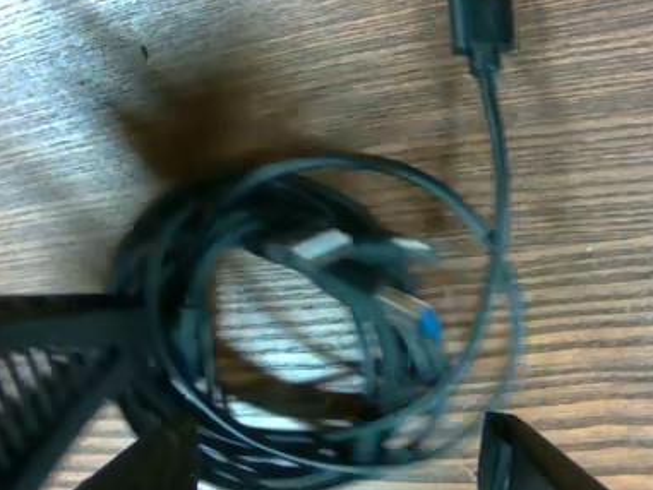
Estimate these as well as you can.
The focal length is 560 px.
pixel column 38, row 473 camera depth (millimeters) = 143
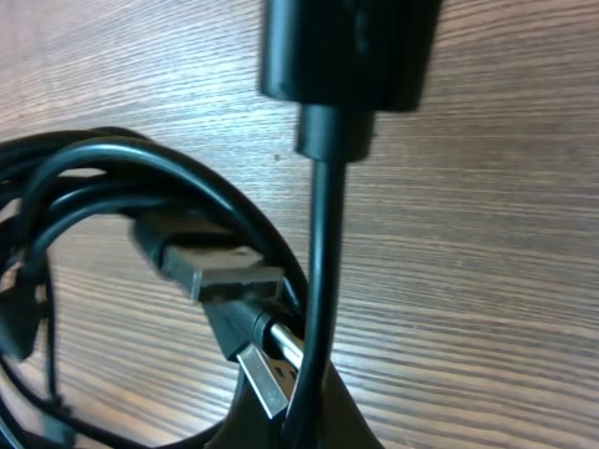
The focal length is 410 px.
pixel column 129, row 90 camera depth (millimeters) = 272
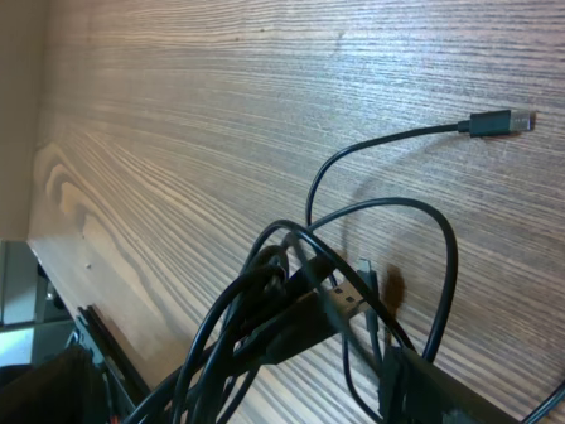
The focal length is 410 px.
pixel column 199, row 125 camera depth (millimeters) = 362
